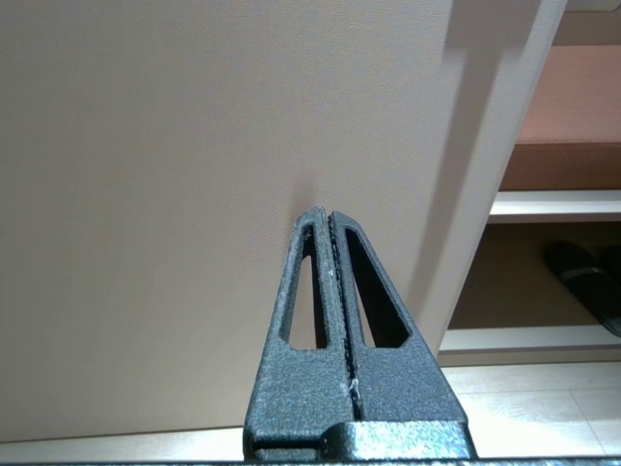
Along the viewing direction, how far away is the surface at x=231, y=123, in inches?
Roughly 16.1 in
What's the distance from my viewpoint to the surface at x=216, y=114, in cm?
Roughly 40.3 cm
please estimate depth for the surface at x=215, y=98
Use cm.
Roughly 39.3 cm
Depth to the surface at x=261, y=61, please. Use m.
Roughly 0.376 m
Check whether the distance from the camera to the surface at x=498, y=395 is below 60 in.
Yes
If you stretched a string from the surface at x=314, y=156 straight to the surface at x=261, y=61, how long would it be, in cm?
Roughly 11.0 cm
